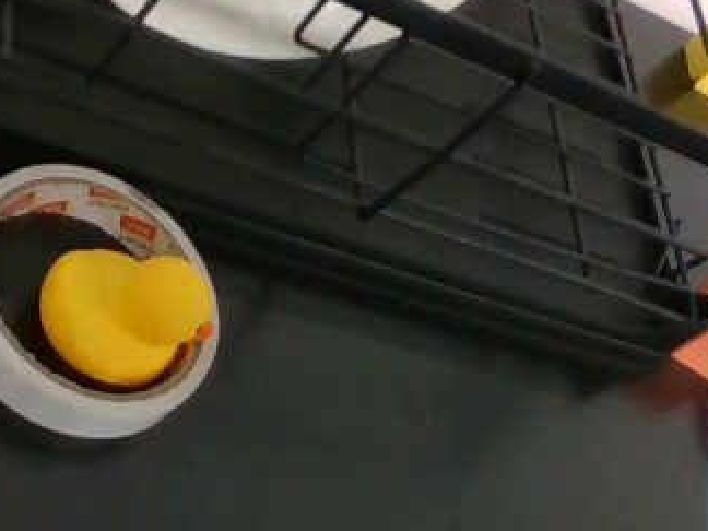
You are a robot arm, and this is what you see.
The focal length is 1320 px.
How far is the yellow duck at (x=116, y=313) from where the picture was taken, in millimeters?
447mm

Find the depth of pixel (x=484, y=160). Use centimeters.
64.5cm

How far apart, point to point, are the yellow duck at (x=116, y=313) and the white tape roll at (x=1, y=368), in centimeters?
4.6cm

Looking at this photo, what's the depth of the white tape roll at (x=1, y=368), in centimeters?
41.9cm

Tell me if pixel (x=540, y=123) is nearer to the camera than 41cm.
nope

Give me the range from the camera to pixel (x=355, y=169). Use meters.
0.563m

